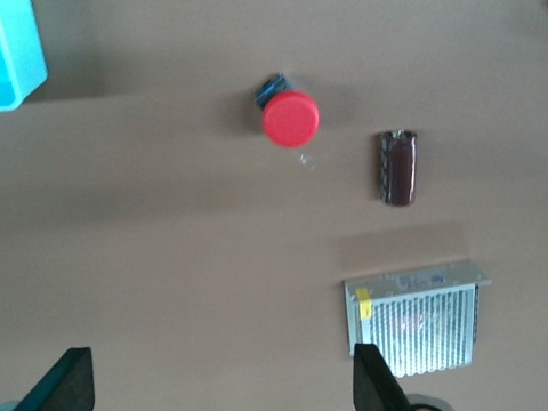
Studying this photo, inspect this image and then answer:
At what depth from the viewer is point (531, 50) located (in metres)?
0.365

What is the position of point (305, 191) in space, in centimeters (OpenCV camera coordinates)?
(2.8, -1.3, 39.9)

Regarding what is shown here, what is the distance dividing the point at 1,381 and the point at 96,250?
0.195 meters

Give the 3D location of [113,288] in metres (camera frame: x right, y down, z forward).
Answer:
(-0.155, 0.080, 0.421)

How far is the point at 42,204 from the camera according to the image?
379 mm

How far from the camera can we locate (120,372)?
46.5 centimetres

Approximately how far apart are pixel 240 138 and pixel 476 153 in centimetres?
21.1

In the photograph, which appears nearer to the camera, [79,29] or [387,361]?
[79,29]

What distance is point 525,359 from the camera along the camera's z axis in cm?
51.1

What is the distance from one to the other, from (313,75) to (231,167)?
0.103m

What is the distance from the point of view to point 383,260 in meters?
0.438

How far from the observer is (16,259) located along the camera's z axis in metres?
0.398

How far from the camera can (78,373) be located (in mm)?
136

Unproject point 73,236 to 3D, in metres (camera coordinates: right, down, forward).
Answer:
(-0.182, 0.029, 0.395)

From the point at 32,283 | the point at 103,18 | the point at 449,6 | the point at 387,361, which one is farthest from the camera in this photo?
the point at 387,361

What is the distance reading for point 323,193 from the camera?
0.401m

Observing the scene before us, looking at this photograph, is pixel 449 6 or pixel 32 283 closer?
pixel 449 6

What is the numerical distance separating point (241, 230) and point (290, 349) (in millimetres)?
152

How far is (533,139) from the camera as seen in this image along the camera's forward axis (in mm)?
399

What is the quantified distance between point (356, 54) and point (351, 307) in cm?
23.4

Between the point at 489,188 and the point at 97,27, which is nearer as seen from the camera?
the point at 97,27

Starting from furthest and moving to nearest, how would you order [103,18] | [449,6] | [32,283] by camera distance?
1. [32,283]
2. [449,6]
3. [103,18]

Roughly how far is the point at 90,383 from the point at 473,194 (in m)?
0.372
